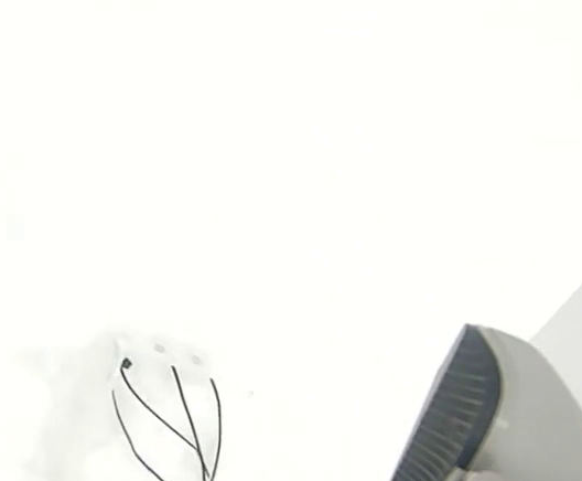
(1) The surface at (x=399, y=33) is less than 400 mm from camera, true?
A) No
B) Yes
Solution: B
(2) The surface at (x=376, y=370) vs the surface at (x=200, y=207): is the first one farther from the camera?
A) Yes
B) No
Solution: A
(3) Is it the surface at (x=442, y=6) or the surface at (x=184, y=43) that's farther from the camera?
A) the surface at (x=184, y=43)
B) the surface at (x=442, y=6)
Solution: B
(4) How far apart are the surface at (x=376, y=370) and the surface at (x=184, y=43) in real space, point to point?
A) 205 mm
B) 50 mm
C) 101 mm
Solution: A
(5) At what distance from the camera does the surface at (x=400, y=424) appear?
A) 97 mm
B) 143 mm
C) 211 mm
D) 311 mm
Solution: D
(6) What's the 3D distance the surface at (x=399, y=33) to the surface at (x=442, y=6)?
A) 64 mm
B) 29 mm
Solution: B
(7) Does the surface at (x=366, y=452) fall at a range of less than 100 mm from the camera?
A) Yes
B) No
Solution: B
(8) I need the actual distance from the surface at (x=400, y=424) to the surface at (x=366, y=452), not the on-screen one.
A) 47 mm
B) 29 mm
C) 17 mm
Solution: B
